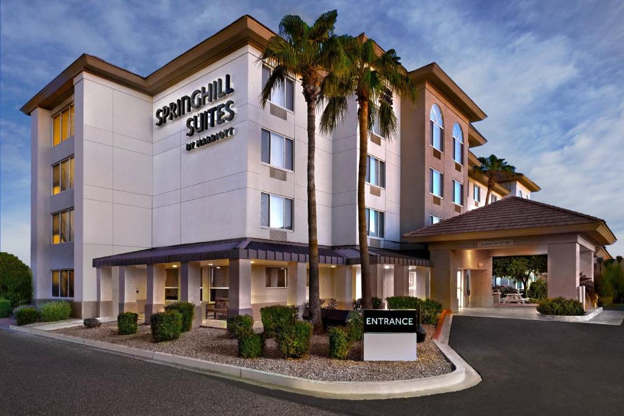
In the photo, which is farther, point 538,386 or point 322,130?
point 322,130

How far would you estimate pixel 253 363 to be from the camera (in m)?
11.2

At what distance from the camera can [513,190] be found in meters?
50.7

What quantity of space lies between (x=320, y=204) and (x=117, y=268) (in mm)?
11089

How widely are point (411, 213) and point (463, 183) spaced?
7639 mm

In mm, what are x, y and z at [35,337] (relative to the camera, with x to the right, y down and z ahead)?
(-10959, 5147, 18141)

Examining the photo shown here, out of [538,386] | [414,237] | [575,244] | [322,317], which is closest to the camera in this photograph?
[538,386]

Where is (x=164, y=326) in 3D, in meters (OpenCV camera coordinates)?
(-4.70, 3.78, 14.61)

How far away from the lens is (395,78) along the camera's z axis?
1695cm

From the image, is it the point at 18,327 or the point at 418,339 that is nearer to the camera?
the point at 418,339

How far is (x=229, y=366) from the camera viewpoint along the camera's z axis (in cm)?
1088

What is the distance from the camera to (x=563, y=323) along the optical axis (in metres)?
17.7

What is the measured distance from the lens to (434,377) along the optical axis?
9.55 m

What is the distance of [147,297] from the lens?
68.1 ft

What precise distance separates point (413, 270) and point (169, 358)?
62.4 feet

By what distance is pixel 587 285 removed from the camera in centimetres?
2395

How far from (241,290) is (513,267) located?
31.3 m

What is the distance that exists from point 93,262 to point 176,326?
1076 centimetres

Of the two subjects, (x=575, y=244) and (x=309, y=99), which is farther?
(x=575, y=244)

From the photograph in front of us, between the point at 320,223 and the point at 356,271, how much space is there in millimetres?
3171

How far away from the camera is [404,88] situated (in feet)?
56.3

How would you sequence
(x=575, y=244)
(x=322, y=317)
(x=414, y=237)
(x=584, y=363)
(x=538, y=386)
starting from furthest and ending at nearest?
(x=414, y=237), (x=575, y=244), (x=322, y=317), (x=584, y=363), (x=538, y=386)

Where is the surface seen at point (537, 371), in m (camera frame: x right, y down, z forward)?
(5.29, 3.82, 10.71)
